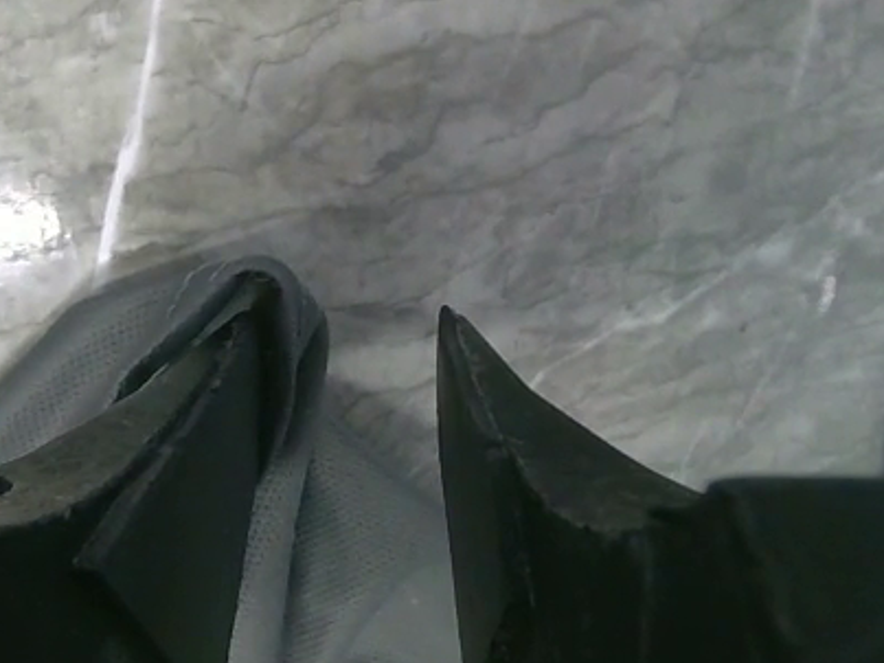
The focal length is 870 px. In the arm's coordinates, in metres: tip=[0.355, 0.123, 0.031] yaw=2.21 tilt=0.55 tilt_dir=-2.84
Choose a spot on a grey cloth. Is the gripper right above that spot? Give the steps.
Grey cloth: pixel (345, 648)
Where the gripper would land: (333, 289)
Gap right in the picture ≈ -0.002 m
Gap up in the picture ≈ -0.070 m
Picture right, in the arm's axes = (cos(yaw), sin(yaw)) = (cos(2.21), sin(2.21)) = (-0.597, 0.803)
Picture up, in the arm's axes = (-sin(yaw), cos(yaw)) = (-0.803, -0.597)
Move = gap right × picture right + gap up × picture up = -0.002 × (-0.597, 0.803) + (-0.070) × (-0.803, -0.597) = (0.057, 0.040) m
New position = tip + move = (0.355, 0.123) + (0.057, 0.040) = (0.412, 0.163) m
Length of the move = √(0.057² + 0.040²) = 0.070 m
Lined up (within 0.02 m)? 0.070 ≥ 0.02, so no
